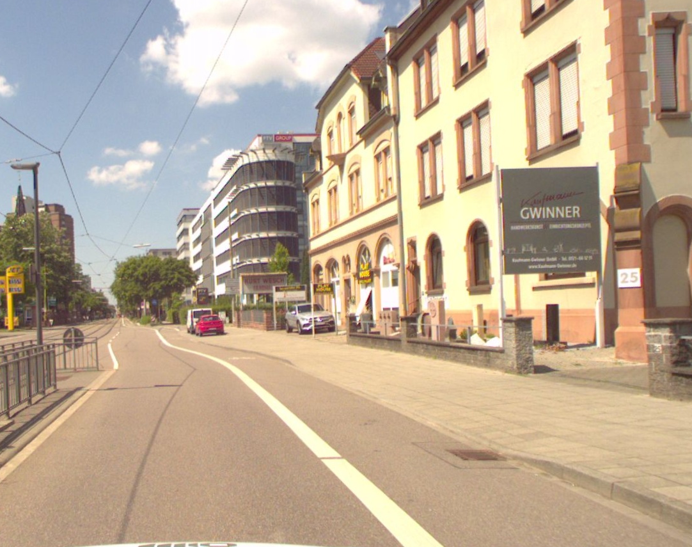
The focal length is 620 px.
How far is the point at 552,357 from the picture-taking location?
14.4 m

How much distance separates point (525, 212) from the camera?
14.7 m

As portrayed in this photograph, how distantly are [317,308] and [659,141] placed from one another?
2226cm

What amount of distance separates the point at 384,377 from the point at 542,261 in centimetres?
410

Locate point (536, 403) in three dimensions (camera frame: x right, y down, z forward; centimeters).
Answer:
(248, 181, 959)

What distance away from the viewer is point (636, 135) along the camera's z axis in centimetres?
1512

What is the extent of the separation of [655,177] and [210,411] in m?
10.9

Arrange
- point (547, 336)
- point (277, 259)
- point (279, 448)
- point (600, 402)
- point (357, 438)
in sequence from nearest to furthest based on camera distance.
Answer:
point (279, 448), point (357, 438), point (600, 402), point (547, 336), point (277, 259)

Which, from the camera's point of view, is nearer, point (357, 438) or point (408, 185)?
point (357, 438)

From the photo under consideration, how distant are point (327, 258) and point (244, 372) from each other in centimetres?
2226

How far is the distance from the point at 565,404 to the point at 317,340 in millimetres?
18681

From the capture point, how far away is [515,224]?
14.6 metres

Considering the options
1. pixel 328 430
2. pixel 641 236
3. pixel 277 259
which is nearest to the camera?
pixel 328 430

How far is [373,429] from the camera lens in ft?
26.6

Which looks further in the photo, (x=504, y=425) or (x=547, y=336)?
(x=547, y=336)

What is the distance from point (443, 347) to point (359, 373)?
8.21 feet

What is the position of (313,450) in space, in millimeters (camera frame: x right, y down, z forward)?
(-384, 1857, 6678)

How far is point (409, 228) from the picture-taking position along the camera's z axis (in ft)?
85.2

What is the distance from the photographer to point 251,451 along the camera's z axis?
21.5 feet

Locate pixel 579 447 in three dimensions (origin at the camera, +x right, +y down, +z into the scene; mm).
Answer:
(2190, 1724, 6933)

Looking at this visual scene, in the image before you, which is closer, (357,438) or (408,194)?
(357,438)

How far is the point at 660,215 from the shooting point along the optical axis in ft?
50.4

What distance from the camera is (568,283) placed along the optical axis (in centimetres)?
1700
